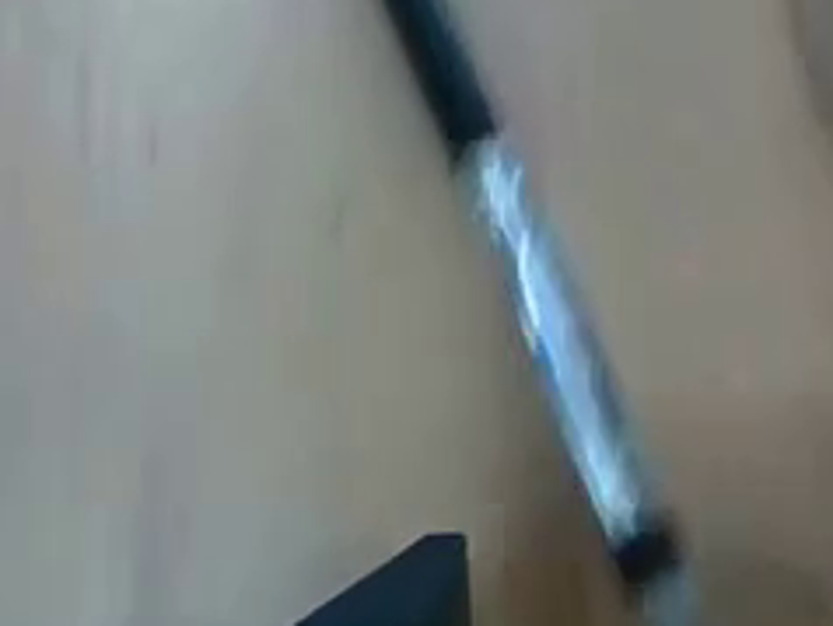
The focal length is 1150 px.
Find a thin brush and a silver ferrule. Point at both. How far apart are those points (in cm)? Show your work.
Thin brush: pixel (491, 176), depth ≈ 12.1 cm
Silver ferrule: pixel (544, 302), depth ≈ 11.9 cm
Offset in the image plane ≈ 1.5 cm
Depth offset = 12.1 − 11.9 = 0.2 cm
Straight-line distance = √(offset in the image plane² + depth offset²) = √(1.5² + 0.2²) = 1.5 cm
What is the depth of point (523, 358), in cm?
11.8
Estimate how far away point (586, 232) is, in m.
0.122
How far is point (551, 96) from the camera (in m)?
0.125
